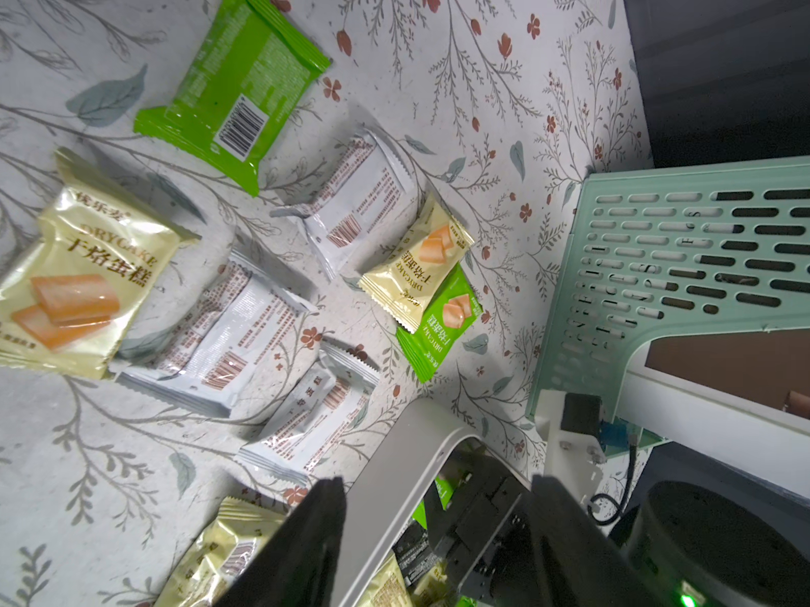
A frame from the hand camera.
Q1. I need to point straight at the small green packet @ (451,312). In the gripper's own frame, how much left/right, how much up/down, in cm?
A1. Right 1.6 centimeters, then down 4.3 centimeters.

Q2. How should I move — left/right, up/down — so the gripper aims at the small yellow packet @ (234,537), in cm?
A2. Left 11.3 centimeters, then down 11.3 centimeters.

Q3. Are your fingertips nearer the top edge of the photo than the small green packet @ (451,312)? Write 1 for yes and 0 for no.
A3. 0.

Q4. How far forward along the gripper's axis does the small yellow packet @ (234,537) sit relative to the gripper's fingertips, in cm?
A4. About 5.5 centimeters.

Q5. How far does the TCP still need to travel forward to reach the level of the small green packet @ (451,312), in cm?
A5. About 17.7 centimeters.

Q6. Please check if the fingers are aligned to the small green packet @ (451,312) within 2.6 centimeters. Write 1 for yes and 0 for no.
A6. 0

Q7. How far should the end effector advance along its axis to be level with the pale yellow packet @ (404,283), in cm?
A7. About 15.2 centimeters.

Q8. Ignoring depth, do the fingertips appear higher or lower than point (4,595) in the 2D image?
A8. Higher.

